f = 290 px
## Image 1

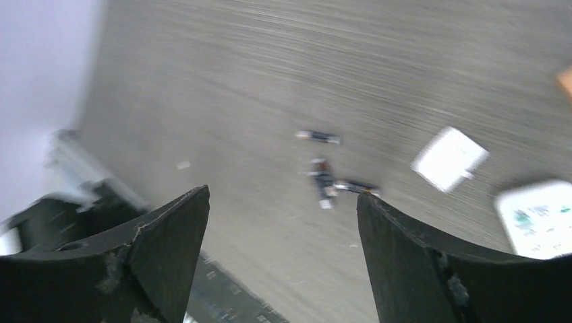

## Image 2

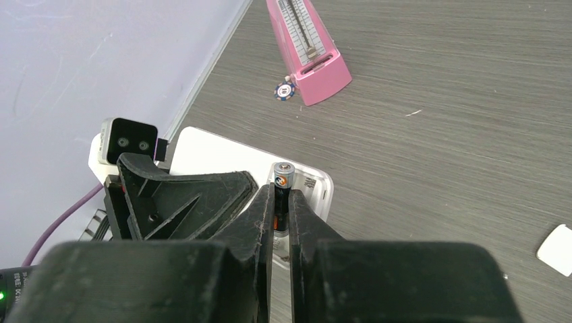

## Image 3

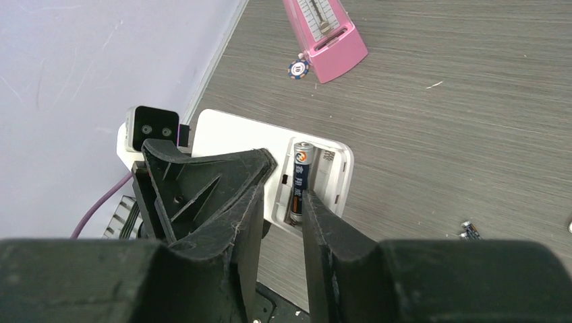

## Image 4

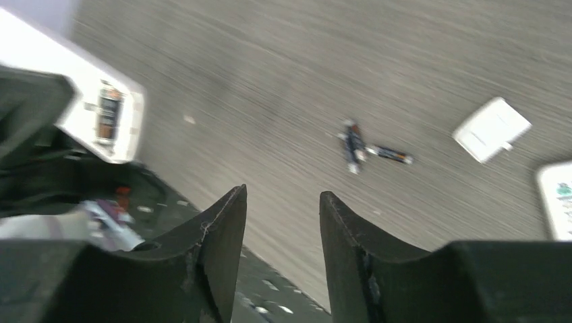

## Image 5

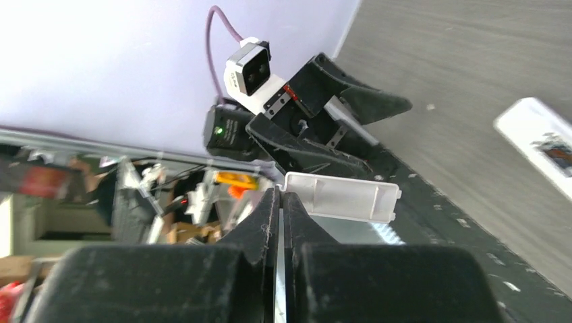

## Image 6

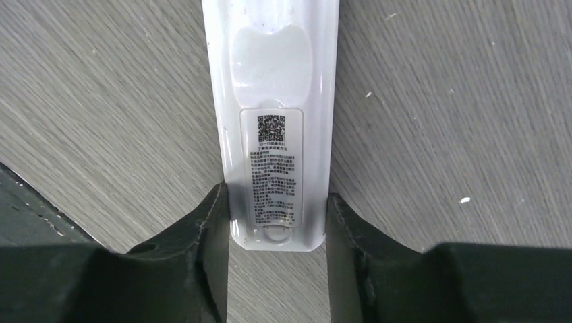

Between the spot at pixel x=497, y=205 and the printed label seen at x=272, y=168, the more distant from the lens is the spot at pixel x=497, y=205.
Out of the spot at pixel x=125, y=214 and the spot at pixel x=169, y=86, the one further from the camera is the spot at pixel x=125, y=214.
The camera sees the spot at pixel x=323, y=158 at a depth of 12.2 cm.
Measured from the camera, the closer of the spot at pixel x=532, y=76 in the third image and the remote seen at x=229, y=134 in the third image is the remote seen at x=229, y=134 in the third image.
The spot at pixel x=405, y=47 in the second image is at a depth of 49.6 cm.
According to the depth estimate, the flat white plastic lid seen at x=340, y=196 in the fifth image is 14.4 cm from the camera.
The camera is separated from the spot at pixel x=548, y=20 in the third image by 38.9 cm.
